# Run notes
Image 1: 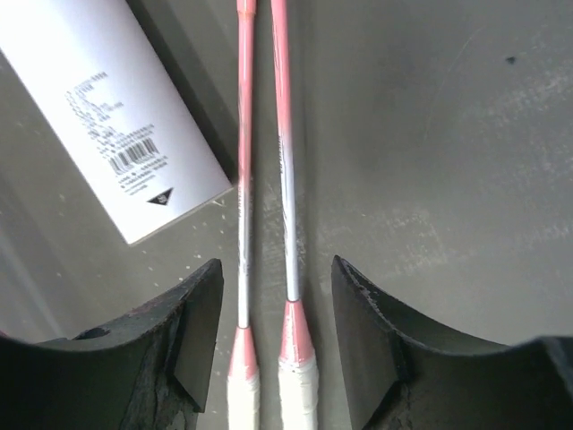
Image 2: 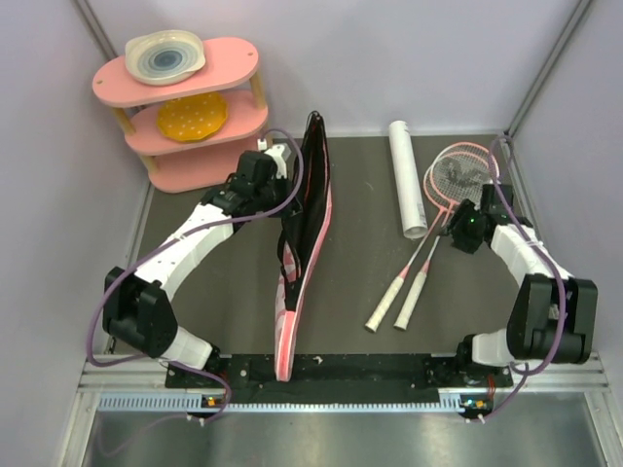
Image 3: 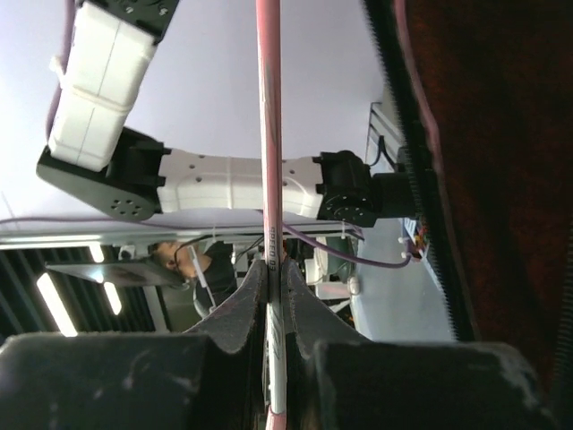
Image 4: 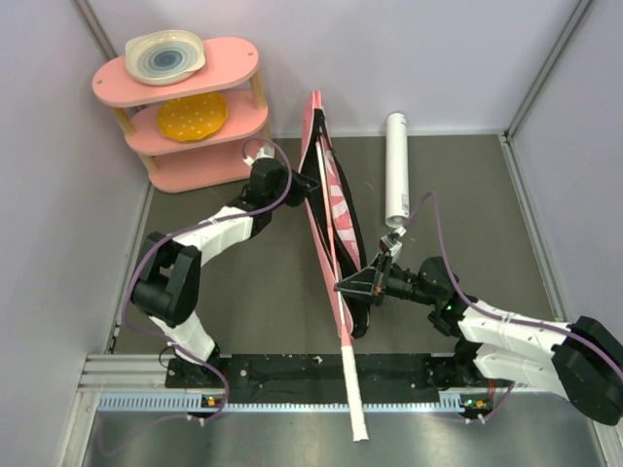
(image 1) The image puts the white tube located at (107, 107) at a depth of 16.1 cm.
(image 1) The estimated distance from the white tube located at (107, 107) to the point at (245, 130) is 6.7 cm.
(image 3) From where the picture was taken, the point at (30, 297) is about 285.4 cm away.
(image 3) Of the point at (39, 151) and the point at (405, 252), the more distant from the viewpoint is the point at (39, 151).
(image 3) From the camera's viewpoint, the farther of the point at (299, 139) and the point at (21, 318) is the point at (21, 318).
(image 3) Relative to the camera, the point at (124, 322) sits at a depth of 380.5 cm.
